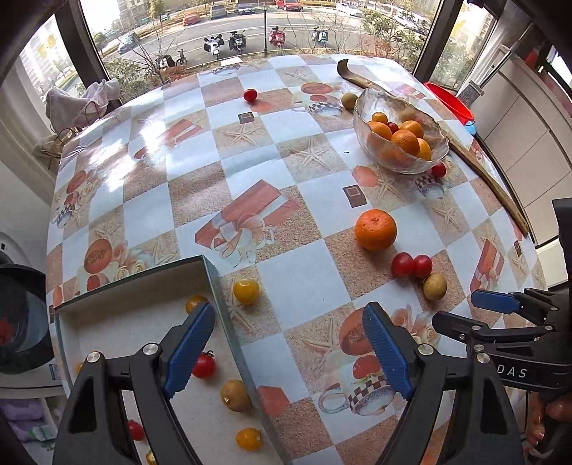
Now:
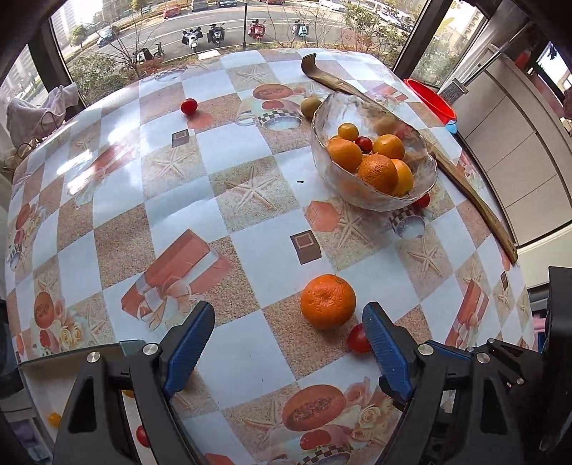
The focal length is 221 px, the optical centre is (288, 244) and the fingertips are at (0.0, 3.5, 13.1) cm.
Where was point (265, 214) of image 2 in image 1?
[323, 172]
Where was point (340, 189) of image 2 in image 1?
[377, 155]
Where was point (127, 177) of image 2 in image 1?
[200, 143]
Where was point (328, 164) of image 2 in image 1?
[369, 134]
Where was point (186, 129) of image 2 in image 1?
[250, 112]
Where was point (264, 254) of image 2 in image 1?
[324, 199]
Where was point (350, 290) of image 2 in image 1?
[392, 220]
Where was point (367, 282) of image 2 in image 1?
[402, 225]
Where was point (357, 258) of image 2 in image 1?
[393, 207]
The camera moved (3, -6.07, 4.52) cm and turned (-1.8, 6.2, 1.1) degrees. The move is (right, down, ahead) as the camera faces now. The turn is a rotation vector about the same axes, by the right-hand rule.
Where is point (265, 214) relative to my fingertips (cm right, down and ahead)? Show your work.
Match in image 1: (323, 172)
Lens distortion: too large to triangulate
Estimated depth: about 18.2 cm
Right of the camera = (x - centre x) * depth / focal length = (265 - 288) * 18.2 / 221 = -1.9 cm
Down from the camera = (y - centre y) * depth / focal length = (214 - 244) * 18.2 / 221 = -2.5 cm
Offset = (right, down, depth) - fingertips = (-1.9, -2.5, 18.2) - (0.0, 3.5, 13.1) = (-1.9, -6.0, 5.1) cm
Is that point where the fingertips would close? no
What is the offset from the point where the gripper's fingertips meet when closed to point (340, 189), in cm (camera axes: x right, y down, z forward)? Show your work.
Match in image 1: (377, 155)
Lens distortion: too large to triangulate
Estimated depth: about 17.1 cm
Right of the camera: about 4.3 cm
Down from the camera: about -4.5 cm
Offset = (right, down, depth) - fingertips = (4.3, -4.5, 17.1) - (0.0, 3.5, 13.1) = (4.3, -8.0, 4.0) cm
Is that point where the fingertips would close? no
